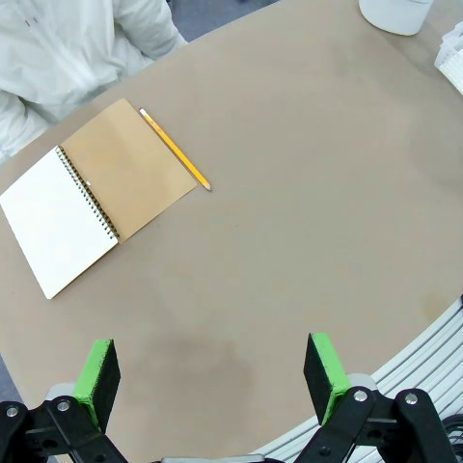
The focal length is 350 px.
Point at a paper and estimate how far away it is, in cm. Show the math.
Position in the image: (137, 177)
Endpoints: (93, 191), (160, 140)
Apparent size = sqrt((160 - 93)**2 + (191 - 140)**2) = 84 px
Real size ~ 13.0 cm
Depth = focal length * real size / apparent size = 350 * 13.0 / 84 = 54.2 cm
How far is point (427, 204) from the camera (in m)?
0.437
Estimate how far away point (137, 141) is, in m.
0.524
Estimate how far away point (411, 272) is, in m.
0.422
